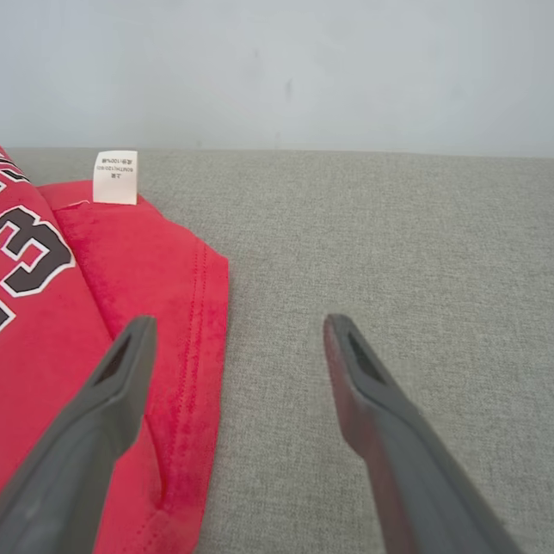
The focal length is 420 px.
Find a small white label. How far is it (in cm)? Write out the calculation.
Pixel: (118, 162)
Edge pixels: (115, 150), (115, 203)
Apparent size = 203 − 150 = 53 px
True size ≈ 2.9 cm
Distance = focal length × true size / apparent size = 420 × 2.9 / 53 = 23.0 cm
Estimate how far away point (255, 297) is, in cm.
22.1
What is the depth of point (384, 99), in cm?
43.5
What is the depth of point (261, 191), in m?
0.297
